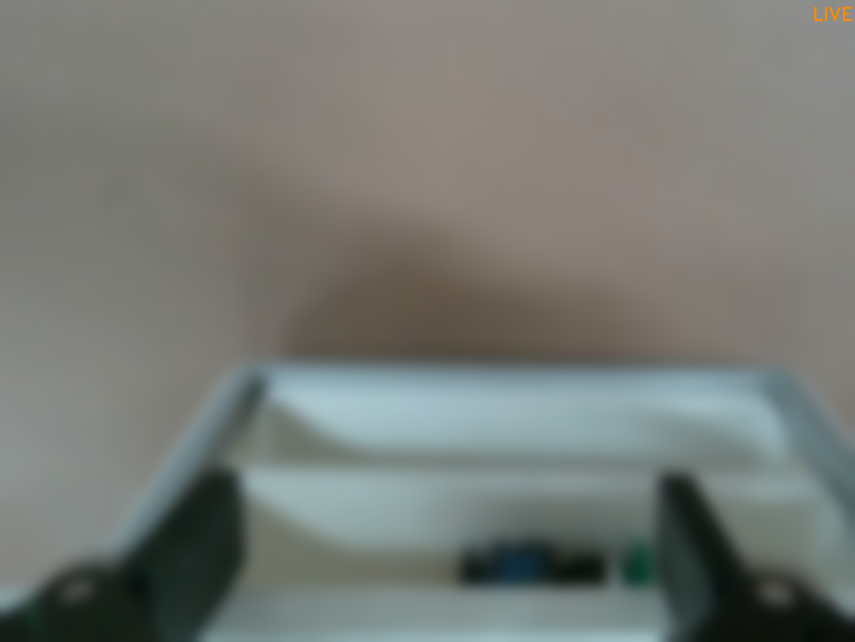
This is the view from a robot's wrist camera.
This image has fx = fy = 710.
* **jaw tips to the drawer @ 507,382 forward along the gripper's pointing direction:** 18.4 cm
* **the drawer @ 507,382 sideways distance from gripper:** right 1.7 cm
